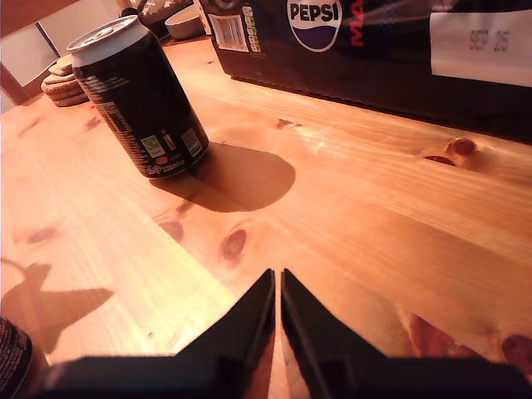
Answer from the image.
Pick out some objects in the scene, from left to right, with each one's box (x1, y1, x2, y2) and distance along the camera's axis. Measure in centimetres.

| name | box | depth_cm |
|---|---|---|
| stack of coasters | [41, 54, 88, 107] | 57.4 |
| black soda can | [67, 16, 209, 178] | 25.2 |
| white bowl | [165, 5, 204, 40] | 63.0 |
| black Pepsi box | [200, 0, 532, 126] | 21.8 |

